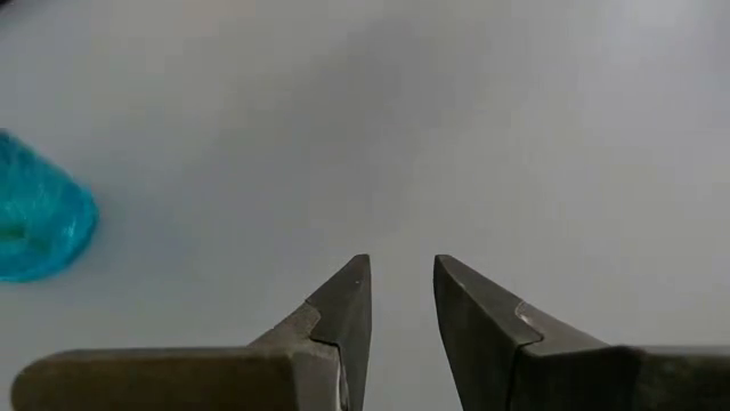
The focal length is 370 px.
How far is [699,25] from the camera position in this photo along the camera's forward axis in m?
0.327

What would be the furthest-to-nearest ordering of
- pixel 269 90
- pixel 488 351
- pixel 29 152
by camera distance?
1. pixel 269 90
2. pixel 29 152
3. pixel 488 351

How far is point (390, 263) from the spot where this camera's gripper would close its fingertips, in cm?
11.2

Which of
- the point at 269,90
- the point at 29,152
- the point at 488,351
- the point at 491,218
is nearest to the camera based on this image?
the point at 488,351

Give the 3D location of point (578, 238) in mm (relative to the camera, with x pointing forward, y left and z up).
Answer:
(237, -136, -19)

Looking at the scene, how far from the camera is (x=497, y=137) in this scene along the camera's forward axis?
26.3 centimetres

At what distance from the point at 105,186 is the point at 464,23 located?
291mm

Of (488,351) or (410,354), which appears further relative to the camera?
(410,354)

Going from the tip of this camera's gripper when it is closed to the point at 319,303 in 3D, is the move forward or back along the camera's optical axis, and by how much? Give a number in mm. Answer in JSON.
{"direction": "back", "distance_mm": 35}

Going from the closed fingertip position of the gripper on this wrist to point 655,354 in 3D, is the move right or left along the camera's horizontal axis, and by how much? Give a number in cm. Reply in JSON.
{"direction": "right", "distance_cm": 1.7}

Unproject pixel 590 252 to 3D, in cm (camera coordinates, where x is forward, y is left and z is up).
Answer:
(23.3, -14.1, -2.8)

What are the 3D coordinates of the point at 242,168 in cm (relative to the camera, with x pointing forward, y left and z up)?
(23.8, 8.1, 2.6)

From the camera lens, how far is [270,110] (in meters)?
0.258

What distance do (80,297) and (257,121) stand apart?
14.5 cm

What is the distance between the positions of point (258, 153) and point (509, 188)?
6.64 inches

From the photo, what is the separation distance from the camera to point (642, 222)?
24.5 centimetres

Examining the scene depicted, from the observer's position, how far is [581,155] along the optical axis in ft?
0.860

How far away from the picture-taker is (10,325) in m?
0.191

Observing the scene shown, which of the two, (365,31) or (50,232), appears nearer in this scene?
(50,232)

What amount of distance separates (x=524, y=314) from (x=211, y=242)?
0.629ft

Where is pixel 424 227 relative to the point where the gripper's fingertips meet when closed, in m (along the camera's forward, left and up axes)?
(0.122, -0.025, 0.007)

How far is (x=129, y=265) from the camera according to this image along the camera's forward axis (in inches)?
8.20

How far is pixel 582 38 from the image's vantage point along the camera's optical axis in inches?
12.19

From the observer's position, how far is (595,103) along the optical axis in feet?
0.926

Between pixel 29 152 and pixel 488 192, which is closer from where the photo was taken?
pixel 29 152

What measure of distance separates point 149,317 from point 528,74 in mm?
307

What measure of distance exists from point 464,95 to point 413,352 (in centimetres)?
18.5
